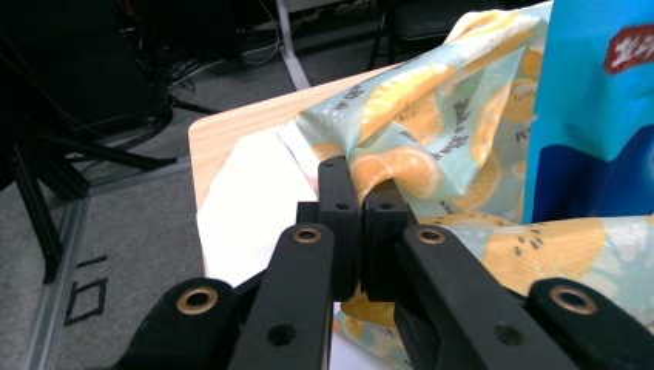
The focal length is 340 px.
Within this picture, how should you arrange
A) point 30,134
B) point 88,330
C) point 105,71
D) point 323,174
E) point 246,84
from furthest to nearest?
point 246,84 > point 105,71 > point 30,134 > point 88,330 > point 323,174

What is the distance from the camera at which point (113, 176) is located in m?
1.321

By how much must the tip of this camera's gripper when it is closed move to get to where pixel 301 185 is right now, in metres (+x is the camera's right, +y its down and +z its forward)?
(-0.038, -0.007, 0.268)

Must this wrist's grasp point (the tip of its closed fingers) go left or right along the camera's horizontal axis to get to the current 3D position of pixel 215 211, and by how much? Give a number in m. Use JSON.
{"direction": "left", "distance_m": 0.132}

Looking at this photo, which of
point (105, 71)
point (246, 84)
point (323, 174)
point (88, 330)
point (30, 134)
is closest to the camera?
point (323, 174)

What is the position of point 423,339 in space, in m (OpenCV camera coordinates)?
(0.019, 0.031, 0.067)

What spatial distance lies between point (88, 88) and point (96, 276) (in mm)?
705

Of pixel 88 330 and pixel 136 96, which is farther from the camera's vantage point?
pixel 136 96

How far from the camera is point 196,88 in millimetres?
1714

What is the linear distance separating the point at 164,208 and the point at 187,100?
68.6cm

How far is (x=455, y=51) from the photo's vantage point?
123 millimetres

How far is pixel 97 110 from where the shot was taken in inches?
51.96

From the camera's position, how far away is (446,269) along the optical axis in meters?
0.064

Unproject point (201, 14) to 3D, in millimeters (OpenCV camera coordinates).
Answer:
(-579, -790, 1537)

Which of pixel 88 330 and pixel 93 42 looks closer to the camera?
pixel 88 330

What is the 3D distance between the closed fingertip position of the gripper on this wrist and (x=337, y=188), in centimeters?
2.2

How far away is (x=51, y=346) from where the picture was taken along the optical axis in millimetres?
919

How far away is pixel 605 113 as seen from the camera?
10.1cm

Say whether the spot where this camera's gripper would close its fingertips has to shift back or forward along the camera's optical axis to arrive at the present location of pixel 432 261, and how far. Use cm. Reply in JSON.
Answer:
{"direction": "back", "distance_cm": 4.7}

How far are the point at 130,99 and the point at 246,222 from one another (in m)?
1.313

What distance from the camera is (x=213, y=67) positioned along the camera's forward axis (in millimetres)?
1837

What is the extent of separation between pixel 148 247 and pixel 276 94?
0.899 meters

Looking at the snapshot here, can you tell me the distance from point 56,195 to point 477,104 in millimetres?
1576

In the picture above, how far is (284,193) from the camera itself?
377 millimetres

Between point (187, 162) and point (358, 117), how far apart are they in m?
1.358

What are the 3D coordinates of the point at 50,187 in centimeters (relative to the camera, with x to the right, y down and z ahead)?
(-98.8, 0.7, 118.5)

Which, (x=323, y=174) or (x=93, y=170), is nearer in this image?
(x=323, y=174)
